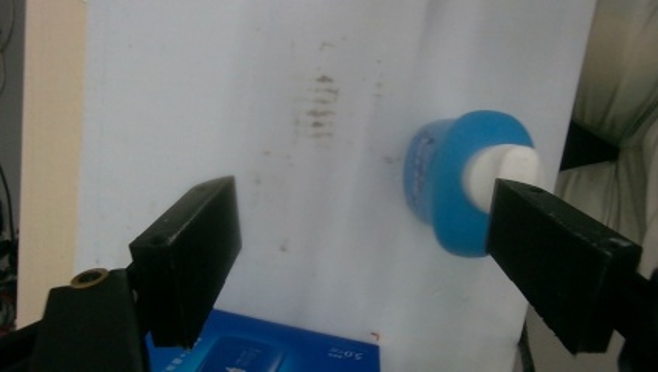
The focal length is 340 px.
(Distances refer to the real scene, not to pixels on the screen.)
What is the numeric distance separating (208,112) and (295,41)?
116mm

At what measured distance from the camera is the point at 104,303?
0.202 feet

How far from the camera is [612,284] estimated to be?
0.06m

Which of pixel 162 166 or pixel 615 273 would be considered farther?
pixel 162 166

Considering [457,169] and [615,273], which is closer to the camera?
[615,273]

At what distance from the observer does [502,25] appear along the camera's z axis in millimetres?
314

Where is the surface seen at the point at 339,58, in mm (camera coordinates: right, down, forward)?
(10, -127, 333)

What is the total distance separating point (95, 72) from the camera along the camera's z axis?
363mm

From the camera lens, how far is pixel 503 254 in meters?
0.09

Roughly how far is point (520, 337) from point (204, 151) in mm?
384

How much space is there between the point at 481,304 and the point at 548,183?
137 millimetres

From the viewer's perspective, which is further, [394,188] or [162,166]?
[162,166]

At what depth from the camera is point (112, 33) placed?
14.03 inches

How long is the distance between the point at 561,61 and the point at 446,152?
226 millimetres

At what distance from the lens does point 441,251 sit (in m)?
0.34

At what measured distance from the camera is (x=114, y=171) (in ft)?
1.22

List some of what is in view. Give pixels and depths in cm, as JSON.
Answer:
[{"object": "bottle", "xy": [443, 186], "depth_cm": 17.8}]

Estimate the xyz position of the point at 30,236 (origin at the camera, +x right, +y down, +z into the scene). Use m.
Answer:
(-0.372, 0.062, 0.415)
